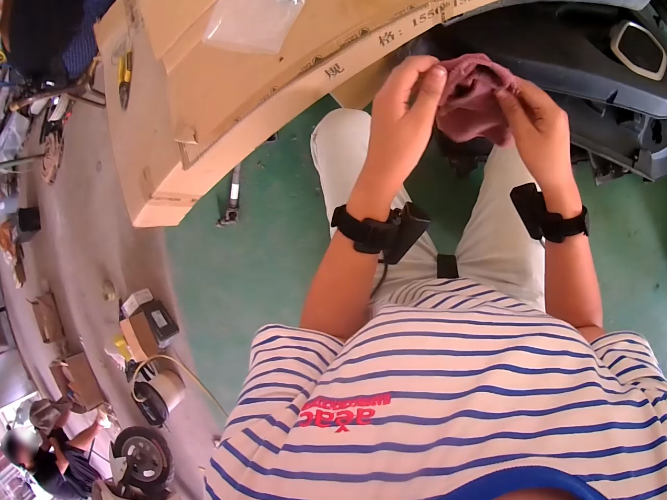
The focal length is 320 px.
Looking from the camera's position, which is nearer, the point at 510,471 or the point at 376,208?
the point at 510,471

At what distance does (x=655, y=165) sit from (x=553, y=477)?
916 mm

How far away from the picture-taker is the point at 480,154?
74.9cm

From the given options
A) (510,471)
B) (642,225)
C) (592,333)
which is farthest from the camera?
(642,225)

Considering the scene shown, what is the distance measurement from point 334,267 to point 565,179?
26.0 centimetres

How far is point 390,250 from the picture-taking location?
357 mm

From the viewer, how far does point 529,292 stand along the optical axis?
44.3 cm

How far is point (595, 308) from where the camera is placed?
0.950 feet

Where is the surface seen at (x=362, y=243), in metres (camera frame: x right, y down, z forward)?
(0.029, -0.006, 0.319)

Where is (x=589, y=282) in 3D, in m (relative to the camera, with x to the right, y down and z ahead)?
(0.296, 0.039, 0.288)

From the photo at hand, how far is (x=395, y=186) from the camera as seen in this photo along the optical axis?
299 mm

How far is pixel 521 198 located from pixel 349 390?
29.6 cm

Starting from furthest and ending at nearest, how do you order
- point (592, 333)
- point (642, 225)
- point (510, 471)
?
point (642, 225) > point (592, 333) > point (510, 471)

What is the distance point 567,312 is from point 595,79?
58.3 centimetres

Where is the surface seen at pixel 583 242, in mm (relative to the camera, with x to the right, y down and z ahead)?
(276, -9, 282)

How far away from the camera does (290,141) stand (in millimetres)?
983

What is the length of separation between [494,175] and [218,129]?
50.1cm

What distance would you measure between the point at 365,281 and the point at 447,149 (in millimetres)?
599

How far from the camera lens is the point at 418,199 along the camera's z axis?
90.2 cm

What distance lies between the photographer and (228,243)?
1.086 m

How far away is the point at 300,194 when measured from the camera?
1.003 metres
